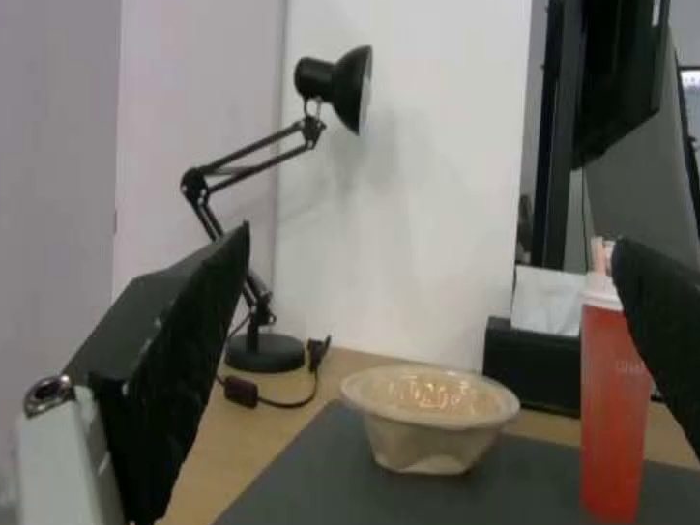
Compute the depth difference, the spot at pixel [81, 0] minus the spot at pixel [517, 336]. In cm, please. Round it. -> 30 cm.
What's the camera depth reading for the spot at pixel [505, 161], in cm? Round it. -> 92 cm.
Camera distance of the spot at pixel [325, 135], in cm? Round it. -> 105 cm.
